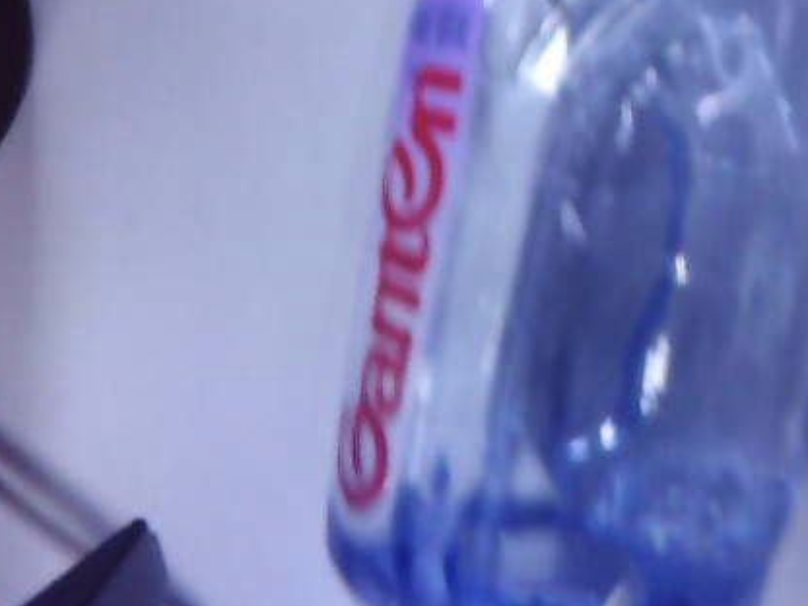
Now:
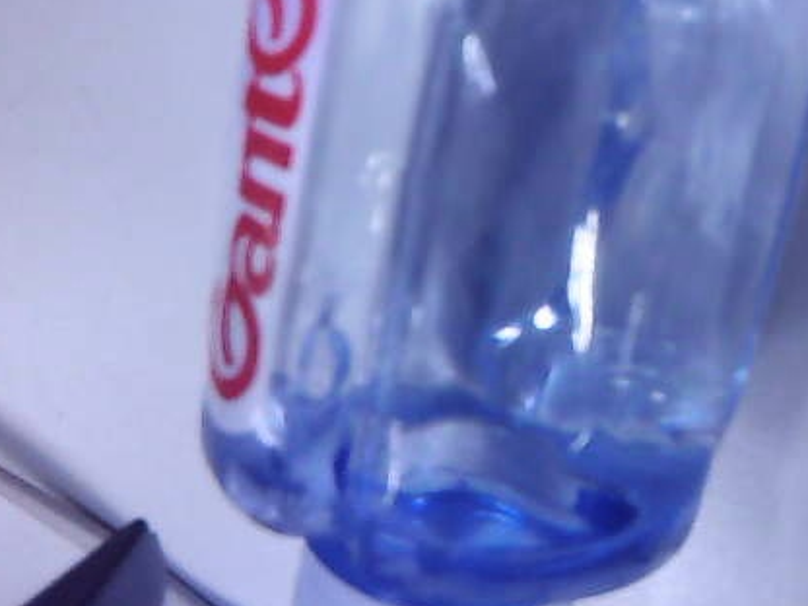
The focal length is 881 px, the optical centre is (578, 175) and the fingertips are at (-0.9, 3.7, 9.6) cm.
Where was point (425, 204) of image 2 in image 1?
[526, 339]
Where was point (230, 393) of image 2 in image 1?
[357, 504]
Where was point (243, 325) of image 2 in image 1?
[373, 444]
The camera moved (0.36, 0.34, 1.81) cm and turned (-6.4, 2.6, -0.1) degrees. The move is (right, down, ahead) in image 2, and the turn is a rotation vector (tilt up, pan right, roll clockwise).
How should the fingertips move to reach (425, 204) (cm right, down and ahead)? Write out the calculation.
Match in image 1: (526, 339)
Lens distortion: small
Corrected for the turn = (526, 339) rotated by (6.4, -2.6, 0.1) degrees = (487, 239)
Disparity in x = 487 - 425 = 62 px
Pixels from centre = 487 - 578 = -91 px
Depth = (focal length × move right - pixels from centre × move ahead) / disparity = (881 × 0.36 - (-91) × 1.81) / 62 = (317.16 - (-164.71)) / 62 = 481.87 / 62 = 7.8 cm
Right of the camera = (x - centre x) × depth / focal length = (425 - 578) × 7.8 / 881 = -1.4 cm
Down from the camera = (y - centre y) × depth / focal length = (204 - 175) × 7.8 / 881 = 0.3 cm
From the fingertips = (right, down, depth) - fingertips = (-1.4, 0.3, 7.8) - (-0.9, 3.7, 9.6) = (-0.5, -3.4, -1.8) cm
Would closing now pinch that exact spot? no
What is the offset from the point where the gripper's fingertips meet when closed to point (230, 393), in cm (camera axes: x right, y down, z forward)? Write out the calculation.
Match in image 1: (357, 504)
Lens distortion: small
Corrected for the turn = (357, 504) rotated by (6.4, -2.6, 0.1) degrees = (322, 399)
Disparity in x = 322 - 230 = 92 px
Pixels from centre = 322 - 578 = -256 px
Depth = (focal length × move right - pixels from centre × move ahead) / disparity = (881 × 0.36 - (-256) × 1.81) / 92 = (317.16 - (-463.36)) / 92 = 780.52 / 92 = 8.5 cm
Right of the camera = (x - centre x) × depth / focal length = (230 - 578) × 8.5 / 881 = -3.4 cm
Down from the camera = (y - centre y) × depth / focal length = (393 - 175) × 8.5 / 881 = 2.1 cm
From the fingertips = (right, down, depth) - fingertips = (-3.4, 2.1, 8.5) - (-0.9, 3.7, 9.6) = (-2.5, -1.6, -1.1) cm
Would closing now pinch that exact spot? no
